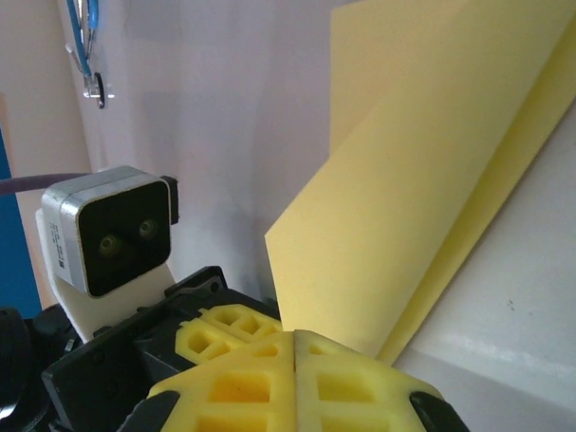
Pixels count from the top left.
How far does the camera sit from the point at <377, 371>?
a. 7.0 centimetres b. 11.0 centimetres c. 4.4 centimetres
a. 7.0 centimetres
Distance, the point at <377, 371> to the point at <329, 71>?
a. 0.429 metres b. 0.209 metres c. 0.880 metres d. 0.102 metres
d. 0.102 metres
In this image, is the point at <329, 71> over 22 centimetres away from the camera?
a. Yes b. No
b. No
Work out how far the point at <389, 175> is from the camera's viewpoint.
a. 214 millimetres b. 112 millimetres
b. 112 millimetres
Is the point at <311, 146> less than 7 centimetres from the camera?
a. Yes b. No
b. No
